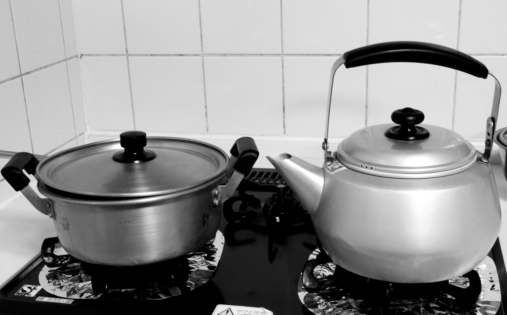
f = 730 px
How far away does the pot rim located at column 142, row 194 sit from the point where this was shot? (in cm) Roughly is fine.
79 centimeters

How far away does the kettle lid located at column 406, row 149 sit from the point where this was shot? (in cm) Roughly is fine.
80 centimeters

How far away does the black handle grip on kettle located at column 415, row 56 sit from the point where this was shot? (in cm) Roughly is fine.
82 centimeters

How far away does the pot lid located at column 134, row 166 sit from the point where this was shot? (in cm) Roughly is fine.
88 centimeters

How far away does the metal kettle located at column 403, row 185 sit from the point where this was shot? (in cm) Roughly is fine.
78 centimeters

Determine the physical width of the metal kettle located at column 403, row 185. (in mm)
262 millimeters

